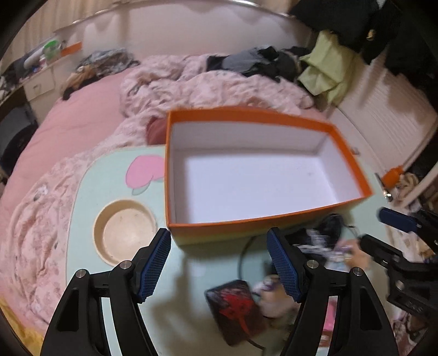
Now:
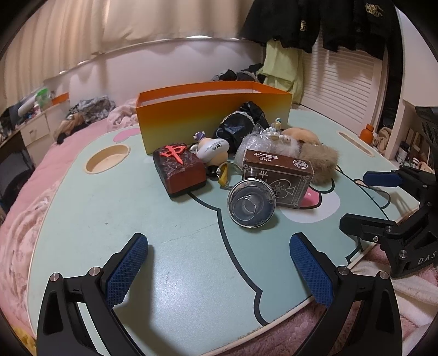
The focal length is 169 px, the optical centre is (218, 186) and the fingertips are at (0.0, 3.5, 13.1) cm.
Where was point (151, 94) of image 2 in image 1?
[188, 114]
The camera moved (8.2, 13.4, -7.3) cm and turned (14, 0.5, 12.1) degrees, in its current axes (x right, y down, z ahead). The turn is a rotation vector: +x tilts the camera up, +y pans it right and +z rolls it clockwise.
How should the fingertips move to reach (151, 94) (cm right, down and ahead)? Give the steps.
In image 1: (188, 114)
Lens distortion: too large to triangulate
Depth by eye ≈ 25.7 cm
Right of the camera ≈ -12.2 cm
Down from the camera ≈ -16.7 cm
Offset = (right, down, depth) - fingertips = (-12.2, -16.7, 25.7) - (0.0, 3.5, 13.1) = (-12.2, -20.2, 12.6) cm
Would the fingertips close on that exact spot? no
